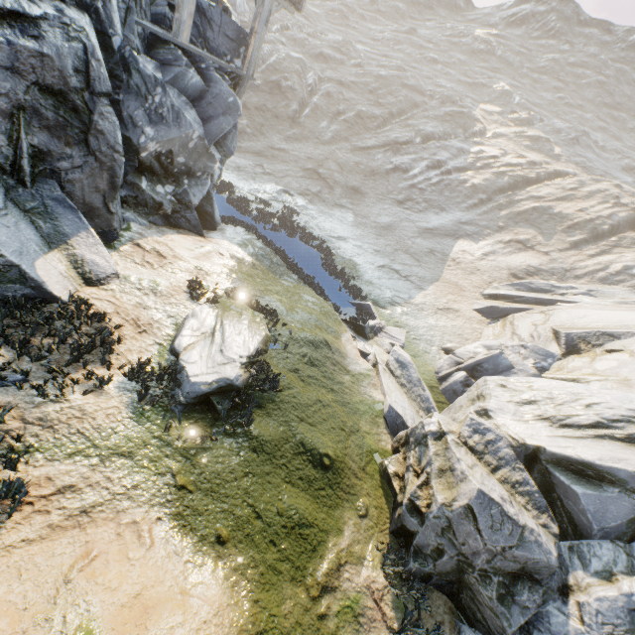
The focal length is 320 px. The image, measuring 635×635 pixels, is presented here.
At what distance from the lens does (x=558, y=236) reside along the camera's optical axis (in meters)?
27.7

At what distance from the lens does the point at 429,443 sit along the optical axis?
24.9ft

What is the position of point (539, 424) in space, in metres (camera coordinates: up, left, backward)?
(-2.96, -6.14, -8.80)

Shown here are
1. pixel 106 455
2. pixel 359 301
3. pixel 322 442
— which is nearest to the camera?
pixel 106 455

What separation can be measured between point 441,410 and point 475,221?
73.9 ft

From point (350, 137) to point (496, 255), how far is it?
65.2ft

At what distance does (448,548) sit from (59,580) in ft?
20.3

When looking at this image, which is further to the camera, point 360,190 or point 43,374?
point 360,190

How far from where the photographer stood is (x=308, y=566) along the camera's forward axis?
5.52 meters

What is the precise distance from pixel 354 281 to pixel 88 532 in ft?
52.8

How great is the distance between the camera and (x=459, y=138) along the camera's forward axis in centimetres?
3747

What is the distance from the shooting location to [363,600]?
18.1 feet

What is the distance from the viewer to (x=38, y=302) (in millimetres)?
5785

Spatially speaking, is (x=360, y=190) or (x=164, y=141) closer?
(x=164, y=141)

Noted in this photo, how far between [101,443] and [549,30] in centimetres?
11871

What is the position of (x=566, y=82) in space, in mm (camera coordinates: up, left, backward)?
(49517, -52448, -67000)

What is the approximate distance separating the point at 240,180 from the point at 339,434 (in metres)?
21.3

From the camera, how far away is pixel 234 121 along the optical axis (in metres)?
14.0

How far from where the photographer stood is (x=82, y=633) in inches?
133

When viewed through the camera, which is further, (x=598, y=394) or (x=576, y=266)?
(x=576, y=266)

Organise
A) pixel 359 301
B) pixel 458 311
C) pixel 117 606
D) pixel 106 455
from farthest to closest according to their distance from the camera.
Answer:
pixel 458 311 → pixel 359 301 → pixel 106 455 → pixel 117 606

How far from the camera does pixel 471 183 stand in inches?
1230

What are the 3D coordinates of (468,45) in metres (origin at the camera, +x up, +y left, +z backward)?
(56.45, -31.36, -65.81)
